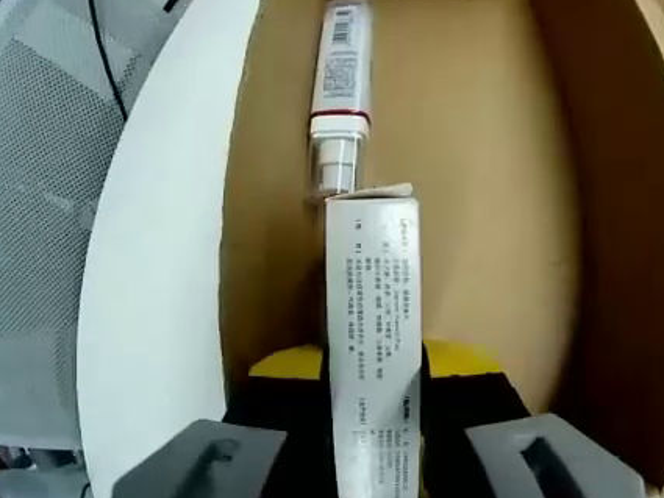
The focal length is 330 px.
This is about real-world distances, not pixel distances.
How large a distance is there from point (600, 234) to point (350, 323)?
13.1cm

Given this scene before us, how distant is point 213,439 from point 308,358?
43 millimetres

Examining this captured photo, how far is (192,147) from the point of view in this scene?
0.20m

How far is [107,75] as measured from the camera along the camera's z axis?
0.21 meters

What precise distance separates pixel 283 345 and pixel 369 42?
0.15 m

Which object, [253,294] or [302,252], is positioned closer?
[253,294]

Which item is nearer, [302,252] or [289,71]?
[289,71]

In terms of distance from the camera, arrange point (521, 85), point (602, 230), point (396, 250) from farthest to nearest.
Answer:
point (521, 85), point (602, 230), point (396, 250)

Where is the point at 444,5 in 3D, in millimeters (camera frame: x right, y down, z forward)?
(70, -158, 162)

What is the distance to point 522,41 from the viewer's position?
0.490 feet

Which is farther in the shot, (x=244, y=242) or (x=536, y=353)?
(x=536, y=353)

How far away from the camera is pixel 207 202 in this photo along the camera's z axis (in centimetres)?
19.3

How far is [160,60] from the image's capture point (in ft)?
0.71

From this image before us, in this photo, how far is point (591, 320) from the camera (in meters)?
0.13

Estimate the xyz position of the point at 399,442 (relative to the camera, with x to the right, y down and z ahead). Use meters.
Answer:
(0.019, 0.063, 0.091)

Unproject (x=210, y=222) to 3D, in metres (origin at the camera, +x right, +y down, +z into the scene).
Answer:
(-0.075, -0.014, 0.191)

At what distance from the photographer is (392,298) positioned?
3.73 inches

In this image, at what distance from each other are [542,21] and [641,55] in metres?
0.10

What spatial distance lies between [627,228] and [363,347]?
123 mm

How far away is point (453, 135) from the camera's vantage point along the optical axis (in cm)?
15.8

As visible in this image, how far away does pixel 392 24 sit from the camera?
0.554 feet

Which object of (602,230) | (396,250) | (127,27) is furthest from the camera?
(127,27)

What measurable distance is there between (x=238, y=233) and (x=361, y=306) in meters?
0.04
